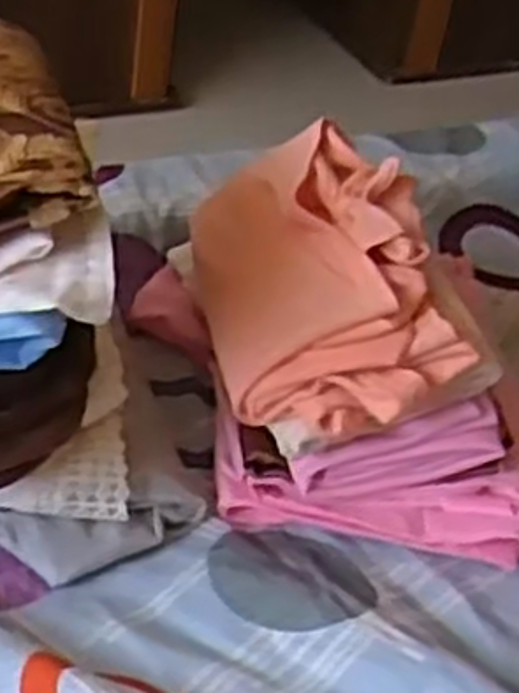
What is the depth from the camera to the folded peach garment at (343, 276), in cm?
75.4
